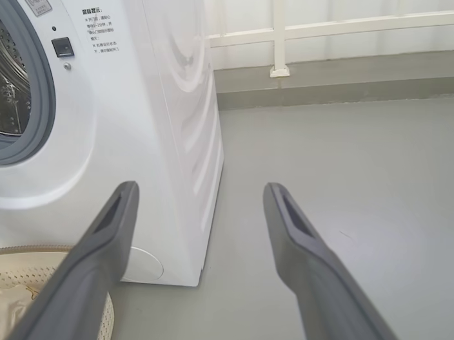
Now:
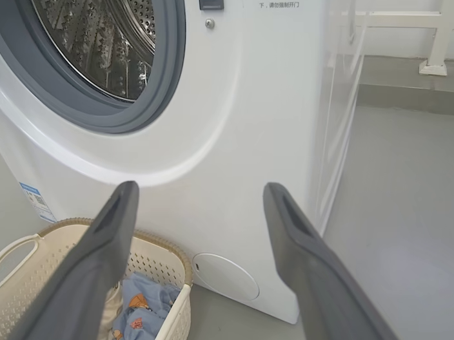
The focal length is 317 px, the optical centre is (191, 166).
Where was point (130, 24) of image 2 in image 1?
[12, 69]
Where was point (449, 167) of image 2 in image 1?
[300, 144]
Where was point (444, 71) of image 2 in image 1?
[287, 72]
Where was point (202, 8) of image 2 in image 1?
[59, 55]
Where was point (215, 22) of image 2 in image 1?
[71, 65]
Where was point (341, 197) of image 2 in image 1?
[224, 184]
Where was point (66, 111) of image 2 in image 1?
out of view
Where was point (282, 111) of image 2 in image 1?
[131, 119]
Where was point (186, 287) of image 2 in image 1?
hidden
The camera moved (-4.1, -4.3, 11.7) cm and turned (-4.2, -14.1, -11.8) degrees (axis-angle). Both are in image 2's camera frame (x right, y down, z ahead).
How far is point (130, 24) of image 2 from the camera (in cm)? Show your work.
Same point in image 1: (12, 69)
Lens distortion: small
Without the rotation = (12, 69) rotated by (4.2, 14.1, 11.8) degrees = (124, 28)
Parallax in x = 124 − 130 = -6 px, too small to triangulate
Estimated depth ≈ 70.2 cm
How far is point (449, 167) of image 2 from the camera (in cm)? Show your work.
Same point in image 1: (300, 144)
Lens distortion: too large to triangulate
Estimated depth ≈ 72.3 cm
